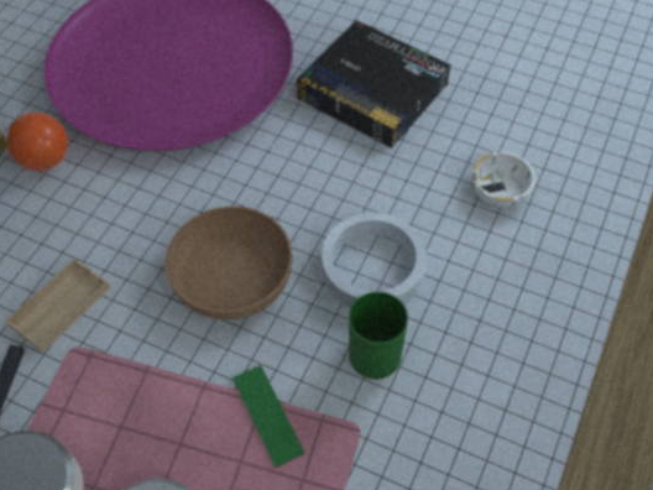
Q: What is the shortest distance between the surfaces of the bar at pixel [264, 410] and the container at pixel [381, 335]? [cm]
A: 6.9 cm
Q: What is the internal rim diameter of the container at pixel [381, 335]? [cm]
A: 4.5 cm
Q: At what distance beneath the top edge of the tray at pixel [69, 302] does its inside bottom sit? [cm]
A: 0.8 cm
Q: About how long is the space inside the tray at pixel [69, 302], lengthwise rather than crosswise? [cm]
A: 7.8 cm
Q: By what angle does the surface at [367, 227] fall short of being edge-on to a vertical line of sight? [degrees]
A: 1 deg
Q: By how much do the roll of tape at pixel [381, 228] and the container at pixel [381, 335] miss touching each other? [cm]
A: 1.9 cm
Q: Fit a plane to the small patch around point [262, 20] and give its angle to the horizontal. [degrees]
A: 23 deg
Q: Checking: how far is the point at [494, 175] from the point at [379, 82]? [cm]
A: 15.3 cm
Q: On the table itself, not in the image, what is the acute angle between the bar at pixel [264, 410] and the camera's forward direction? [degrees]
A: 25 deg
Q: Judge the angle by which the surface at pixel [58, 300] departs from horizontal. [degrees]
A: 0 deg
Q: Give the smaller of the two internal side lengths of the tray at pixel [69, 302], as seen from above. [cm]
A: 3.8 cm
